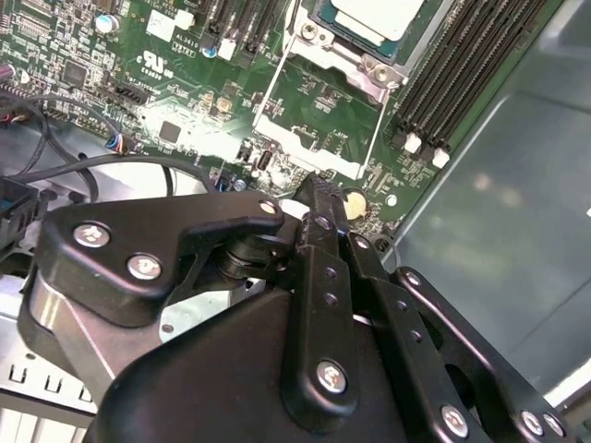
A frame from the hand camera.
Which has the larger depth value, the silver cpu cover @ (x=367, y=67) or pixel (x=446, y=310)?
silver cpu cover @ (x=367, y=67)
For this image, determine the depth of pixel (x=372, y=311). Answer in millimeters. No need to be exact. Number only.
95
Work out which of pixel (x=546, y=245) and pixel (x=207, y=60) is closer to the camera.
pixel (x=546, y=245)
